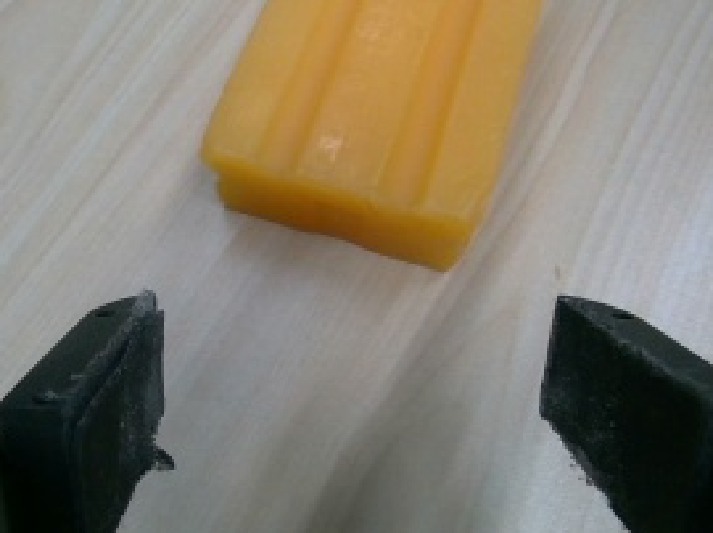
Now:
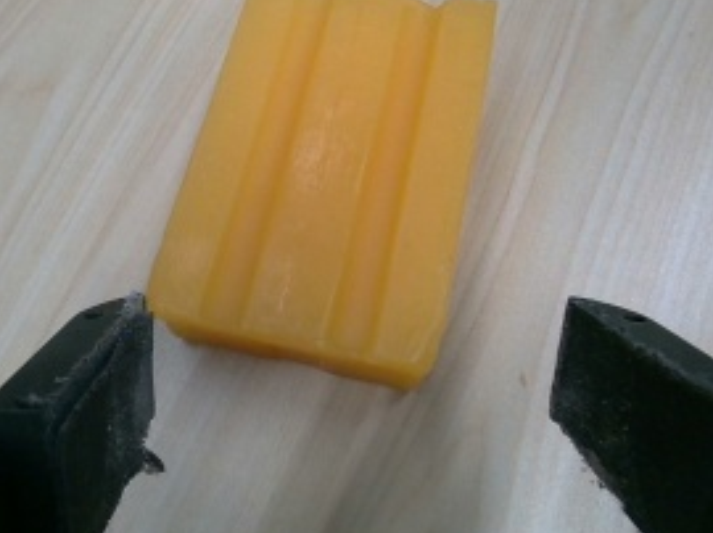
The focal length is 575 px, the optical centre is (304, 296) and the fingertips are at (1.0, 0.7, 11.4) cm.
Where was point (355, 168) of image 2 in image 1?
[416, 40]
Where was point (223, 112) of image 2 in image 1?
out of view
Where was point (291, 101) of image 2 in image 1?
out of view
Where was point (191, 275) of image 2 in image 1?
[250, 122]
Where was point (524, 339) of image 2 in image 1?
[560, 236]
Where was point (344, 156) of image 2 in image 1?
[407, 30]
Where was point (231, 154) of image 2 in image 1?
[296, 21]
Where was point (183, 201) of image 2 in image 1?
[246, 57]
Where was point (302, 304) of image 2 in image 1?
[356, 158]
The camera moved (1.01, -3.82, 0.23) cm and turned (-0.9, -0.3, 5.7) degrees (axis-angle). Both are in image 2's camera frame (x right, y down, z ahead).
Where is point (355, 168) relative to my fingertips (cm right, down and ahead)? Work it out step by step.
Same point in image 1: (416, 40)
Lens distortion: small
Without the rotation = (416, 40) rotated by (0.9, 0.3, -5.7) degrees = (393, 19)
Shift in y = 19 - 168 = -149 px
Pixels from centre = 19 - 296 = -277 px
Depth = (focal length * move down - pixels from centre * move ahead) / shift = (575 * (-3.82) - (-277) * 0.23) / (-149) = (-2196.5 - (-63.71)) / (-149) = -2132.79 / (-149) = 14.3 cm
Right of the camera = (x - centre x) * depth / focal length = (355 - 304) * 14.3 / 575 = 1.3 cm
Down from the camera = (y - centre y) * depth / focal length = (168 - 296) * 14.3 / 575 = -3.2 cm
From the fingertips = (right, down, depth) - fingertips = (1.3, -3.2, 14.3) - (1.0, 0.7, 11.4) = (0.3, -3.9, 2.9) cm
Between the fingers? no
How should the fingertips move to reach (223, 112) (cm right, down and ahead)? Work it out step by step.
Same point in image 1: out of view, so can't triangulate
Estimated depth ≈ 15.1 cm
Right of the camera = (x - centre x) * depth / focal length = (223 - 304) * 15.1 / 575 = -2.1 cm
Down from the camera = (y - centre y) * depth / focal length = (112 - 296) * 15.1 / 575 = -4.8 cm
From the fingertips = (right, down, depth) - fingertips = (-2.1, -4.8, 15.1) - (1.0, 0.7, 11.4) = (-3.1, -5.5, 3.7) cm
Between the fingers? no
